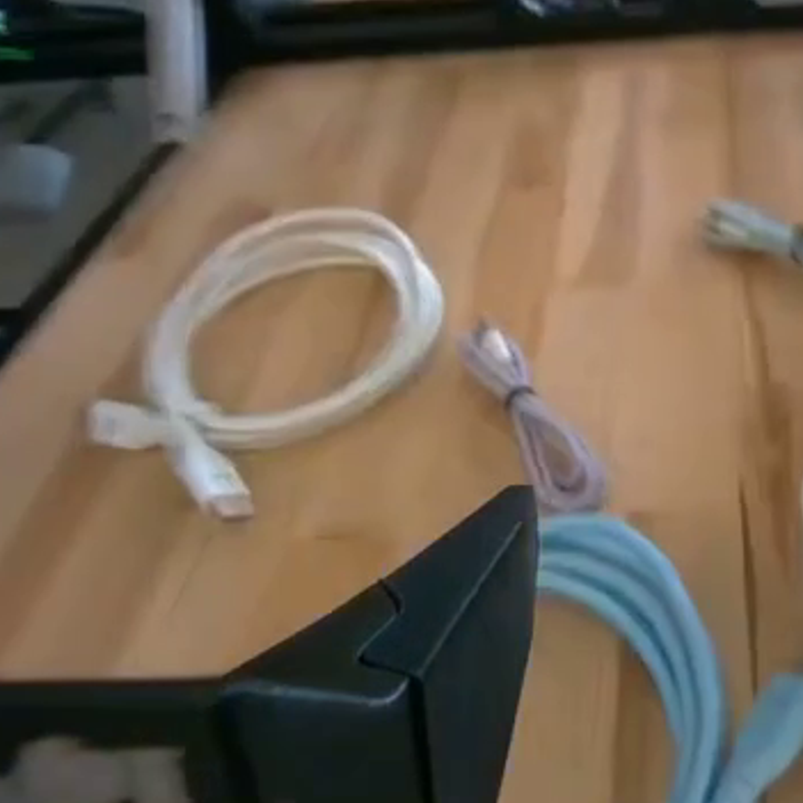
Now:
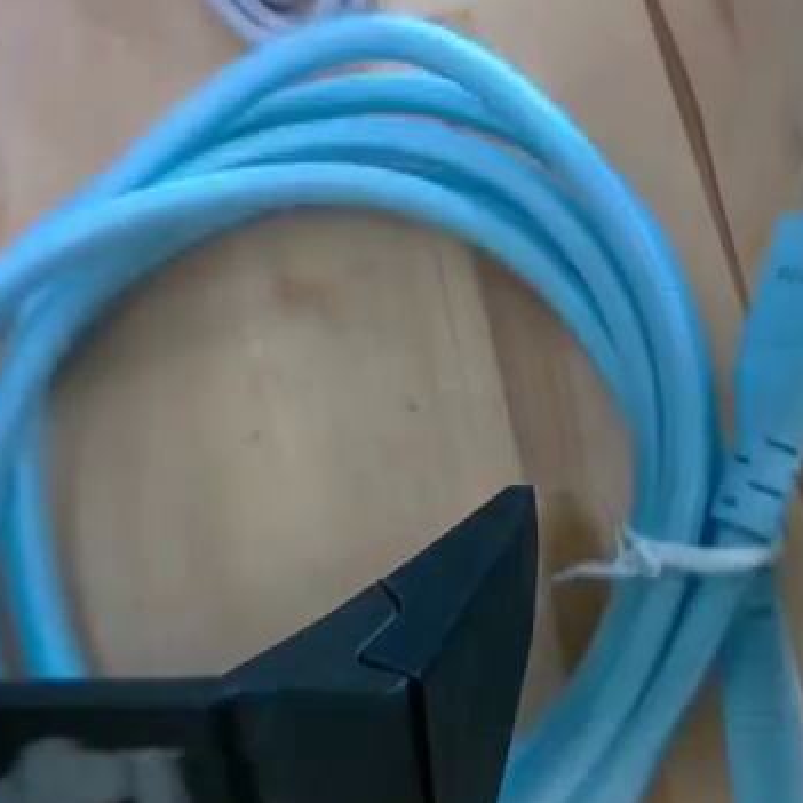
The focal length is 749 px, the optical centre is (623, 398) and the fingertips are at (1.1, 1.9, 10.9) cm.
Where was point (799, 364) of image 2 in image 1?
[764, 744]
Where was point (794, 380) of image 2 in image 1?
[759, 750]
